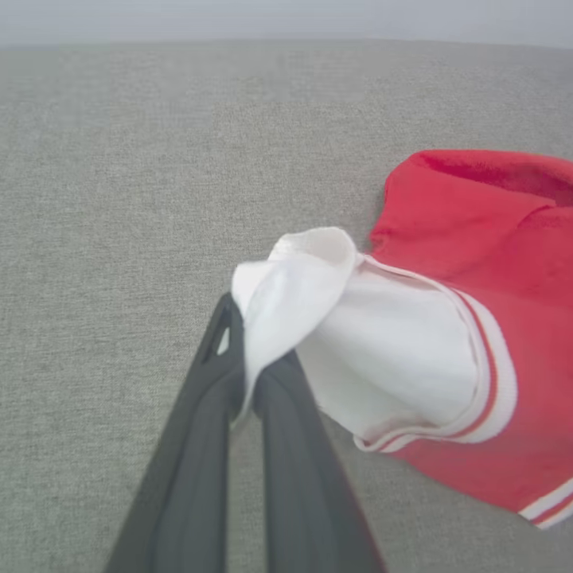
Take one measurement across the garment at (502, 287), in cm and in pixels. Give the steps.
Actual size ≈ 18.2 cm
Edge pixels: (502, 152), (502, 506)
Size in the image = 506 − 152 = 354 px
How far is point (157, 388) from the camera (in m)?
0.188
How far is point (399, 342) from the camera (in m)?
0.110
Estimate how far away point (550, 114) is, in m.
0.322
